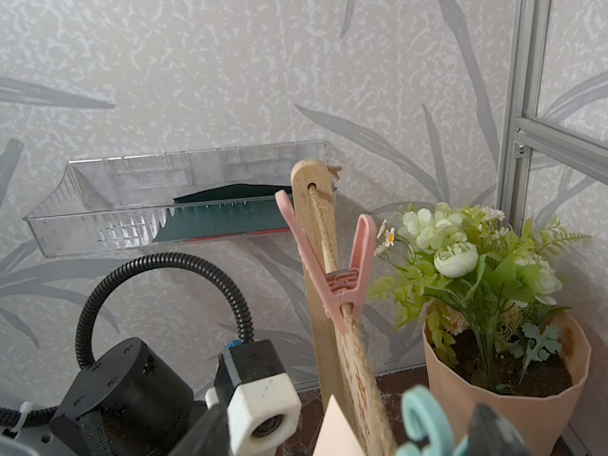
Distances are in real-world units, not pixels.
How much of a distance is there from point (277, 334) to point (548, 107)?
1.822 feet

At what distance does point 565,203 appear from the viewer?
0.48 m

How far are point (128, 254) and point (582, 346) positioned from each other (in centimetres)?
64.3

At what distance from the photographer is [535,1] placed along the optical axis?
45.1cm

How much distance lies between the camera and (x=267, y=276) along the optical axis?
0.65 m

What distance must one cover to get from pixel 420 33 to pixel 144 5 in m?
0.35

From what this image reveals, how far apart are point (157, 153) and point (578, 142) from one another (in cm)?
55.1

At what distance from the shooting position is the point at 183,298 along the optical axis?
0.65 metres

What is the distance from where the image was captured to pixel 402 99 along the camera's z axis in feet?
1.73

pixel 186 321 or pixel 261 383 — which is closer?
pixel 261 383

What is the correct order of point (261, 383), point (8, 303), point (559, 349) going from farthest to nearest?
1. point (8, 303)
2. point (559, 349)
3. point (261, 383)

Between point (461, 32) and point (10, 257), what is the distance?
0.71m

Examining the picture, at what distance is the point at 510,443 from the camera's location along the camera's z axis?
0.249ft

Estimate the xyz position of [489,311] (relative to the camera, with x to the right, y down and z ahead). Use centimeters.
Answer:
(22.9, 9.6, 44.3)

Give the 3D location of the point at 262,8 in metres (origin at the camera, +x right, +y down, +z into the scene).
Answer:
(-0.050, -0.260, 0.471)

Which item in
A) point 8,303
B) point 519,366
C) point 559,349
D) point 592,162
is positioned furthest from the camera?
point 8,303

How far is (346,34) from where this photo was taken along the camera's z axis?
1.598ft

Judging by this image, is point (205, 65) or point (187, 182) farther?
point (187, 182)

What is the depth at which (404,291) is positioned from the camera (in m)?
0.40

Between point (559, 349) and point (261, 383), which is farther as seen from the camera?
point (559, 349)

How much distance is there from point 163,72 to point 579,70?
528mm

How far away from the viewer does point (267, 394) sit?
0.20 meters

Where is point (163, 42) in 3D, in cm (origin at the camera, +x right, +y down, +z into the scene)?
(-17.3, -21.8, 48.4)
